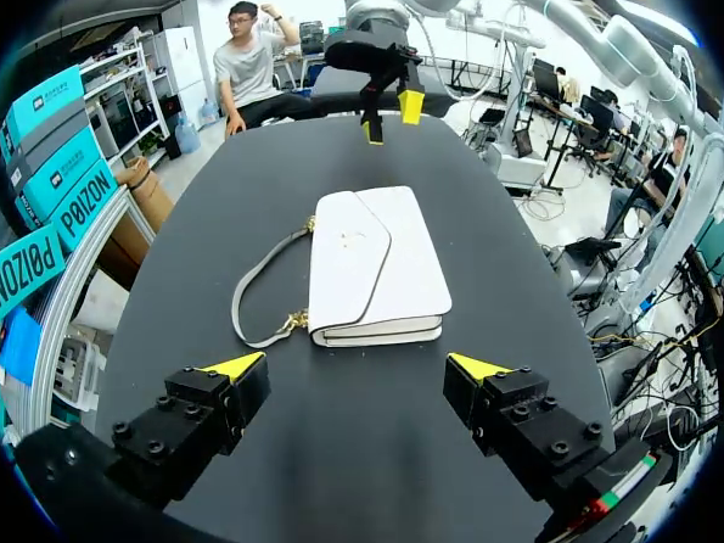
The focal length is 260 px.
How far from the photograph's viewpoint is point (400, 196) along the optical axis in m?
0.326

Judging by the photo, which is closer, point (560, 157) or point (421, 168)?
point (421, 168)

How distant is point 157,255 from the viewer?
0.356 meters

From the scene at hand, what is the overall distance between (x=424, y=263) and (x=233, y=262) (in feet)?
0.856

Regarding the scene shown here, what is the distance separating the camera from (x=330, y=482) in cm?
17.4

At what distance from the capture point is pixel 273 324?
0.278 metres

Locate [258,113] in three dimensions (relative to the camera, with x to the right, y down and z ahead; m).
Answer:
(-0.618, -0.949, 1.250)

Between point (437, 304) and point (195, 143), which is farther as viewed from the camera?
point (195, 143)

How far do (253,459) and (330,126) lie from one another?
742 millimetres

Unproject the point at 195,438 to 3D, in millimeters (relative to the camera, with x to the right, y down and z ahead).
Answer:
(-42, 43, 45)

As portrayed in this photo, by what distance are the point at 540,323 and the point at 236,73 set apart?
1.723 m

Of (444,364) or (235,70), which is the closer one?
(444,364)

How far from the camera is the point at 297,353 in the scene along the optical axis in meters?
0.257

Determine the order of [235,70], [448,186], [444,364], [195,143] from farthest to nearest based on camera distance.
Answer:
[195,143] > [235,70] > [448,186] > [444,364]

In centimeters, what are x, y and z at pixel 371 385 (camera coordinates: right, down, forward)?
(1.0, 11.1, 23.5)

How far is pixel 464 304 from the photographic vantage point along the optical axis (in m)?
0.287

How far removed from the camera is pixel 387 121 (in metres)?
0.649

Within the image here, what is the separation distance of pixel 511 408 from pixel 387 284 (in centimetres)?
18.0

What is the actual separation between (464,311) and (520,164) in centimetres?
180.5

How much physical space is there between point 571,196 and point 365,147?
7.940 ft

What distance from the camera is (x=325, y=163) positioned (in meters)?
0.495

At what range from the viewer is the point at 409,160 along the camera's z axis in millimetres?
497

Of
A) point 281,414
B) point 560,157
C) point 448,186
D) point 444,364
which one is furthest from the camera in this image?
point 560,157
